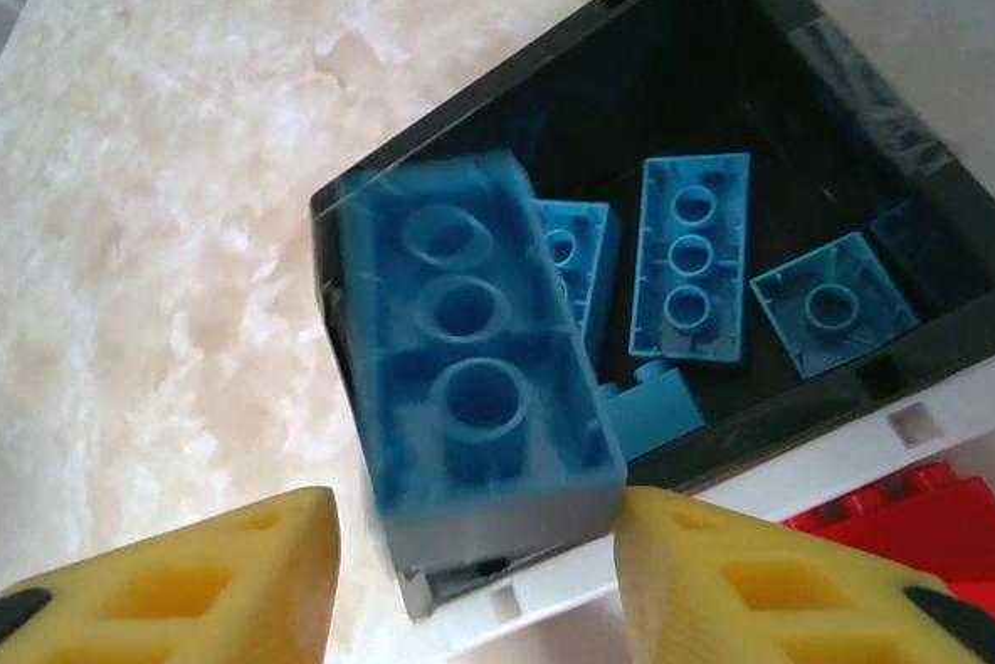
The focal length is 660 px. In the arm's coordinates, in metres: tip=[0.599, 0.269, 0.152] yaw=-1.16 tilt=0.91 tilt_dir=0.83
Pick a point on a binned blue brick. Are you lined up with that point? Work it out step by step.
Binned blue brick: at (494, 459)
Going straight down, the gripper lands at: (478, 519)
Error right in the picture ≈ 0.009 m
Error up in the picture ≈ 0.006 m
Picture right, in the arm's axes = (cos(yaw), sin(yaw)) = (cos(-1.16), sin(-1.16)) = (0.399, -0.917)
Picture up, in the arm's axes = (-sin(yaw), cos(yaw)) = (0.917, 0.399)
Move = error right × picture right + error up × picture up = 0.009 × (0.399, -0.917) + 0.006 × (0.917, 0.399) = (0.009, -0.006) m
Target = tip + move = (0.599, 0.269) + (0.009, -0.006) = (0.608, 0.263) m
Distance to move = √(0.009² + (-0.006)²) = 0.011 m
Lined up (within 0.02 m)? 0.011 < 0.02, so yes
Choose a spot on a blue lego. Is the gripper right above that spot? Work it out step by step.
Blue lego: at (693, 229)
Going straight down, the gripper lands at: (478, 519)
Error right in the picture ≈ 0.019 m
Error up in the picture ≈ 0.082 m
Picture right, in the arm's axes = (cos(yaw), sin(yaw)) = (cos(-1.16), sin(-1.16)) = (0.399, -0.917)
Picture up, in the arm's axes = (-sin(yaw), cos(yaw)) = (0.917, 0.399)
Move = error right × picture right + error up × picture up = 0.019 × (0.399, -0.917) + 0.082 × (0.917, 0.399) = (0.083, 0.015) m
Target = tip + move = (0.599, 0.269) + (0.083, 0.015) = (0.682, 0.284) m
Distance to move = √(0.083² + 0.015²) = 0.084 m
Lined up (within 0.02 m)? 0.084 ≥ 0.02, so no
